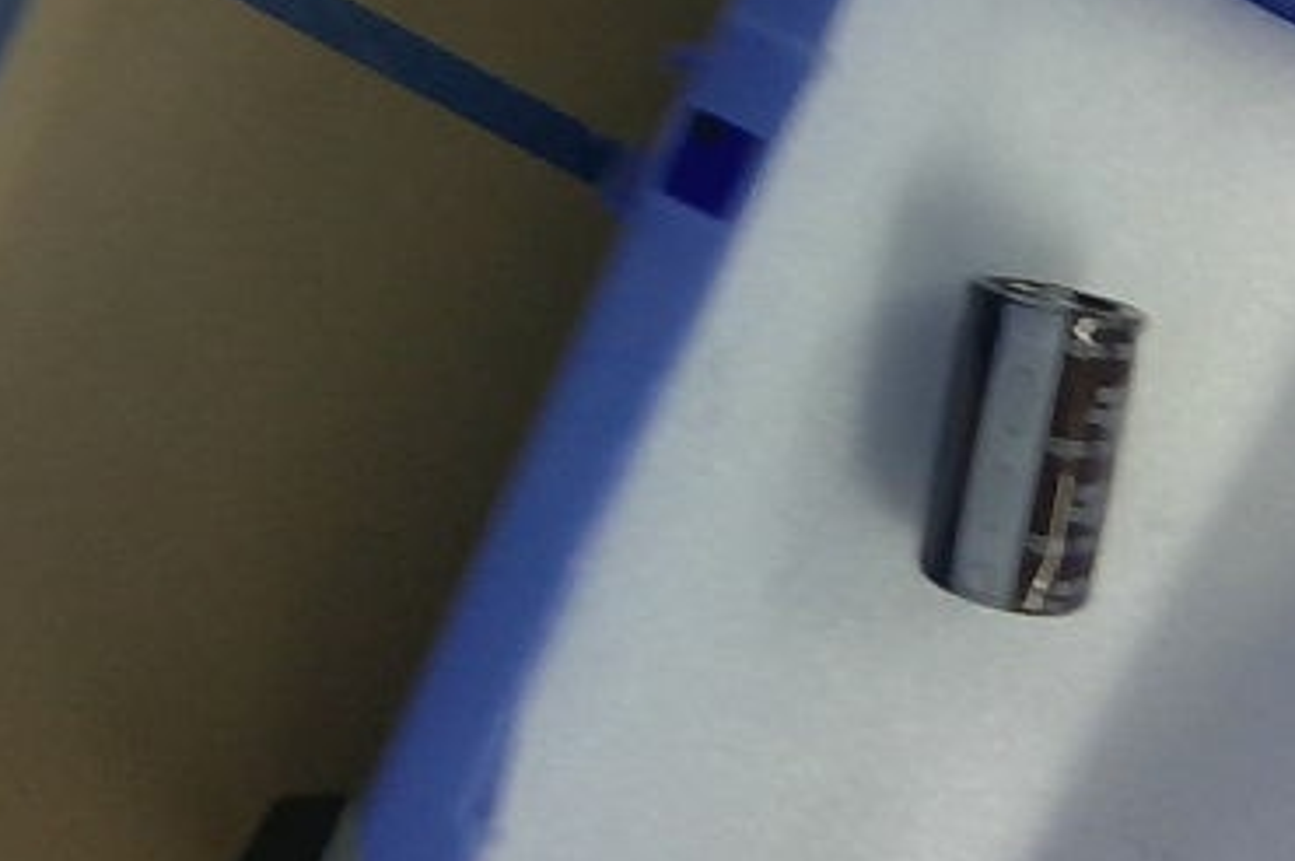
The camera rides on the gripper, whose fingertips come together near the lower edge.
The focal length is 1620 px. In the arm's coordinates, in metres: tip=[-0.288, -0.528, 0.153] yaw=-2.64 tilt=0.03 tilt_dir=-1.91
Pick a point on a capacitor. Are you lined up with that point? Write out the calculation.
Capacitor: at (1034, 449)
Spot straight below the gripper: (768, 468)
Offset right in the image ≈ 0.046 m
Offset up in the image ≈ 0.008 m
Image right, in the arm's axes = (cos(yaw), sin(yaw)) = (cos(-2.64), sin(-2.64)) = (-0.877, -0.481)
Image up, in the arm's axes = (-sin(yaw), cos(yaw)) = (0.481, -0.877)
Move = offset right × image right + offset up × image up = 0.046 × (-0.877, -0.481) + 0.008 × (0.481, -0.877) = (-0.036, -0.029) m
Target = tip + move = (-0.288, -0.528) + (-0.036, -0.029) = (-0.324, -0.557) m
Length of the move = √((-0.036)² + (-0.029)²) = 0.046 m
Lined up (within 0.02 m)? 0.046 ≥ 0.02, so no
